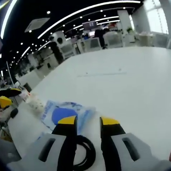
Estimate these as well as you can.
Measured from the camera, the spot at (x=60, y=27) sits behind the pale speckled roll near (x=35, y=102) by 363cm.
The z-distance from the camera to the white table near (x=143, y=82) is 25cm.
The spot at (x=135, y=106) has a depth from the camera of 19cm.
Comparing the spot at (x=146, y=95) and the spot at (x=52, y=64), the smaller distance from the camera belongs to the spot at (x=146, y=95).
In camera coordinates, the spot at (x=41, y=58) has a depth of 438cm.
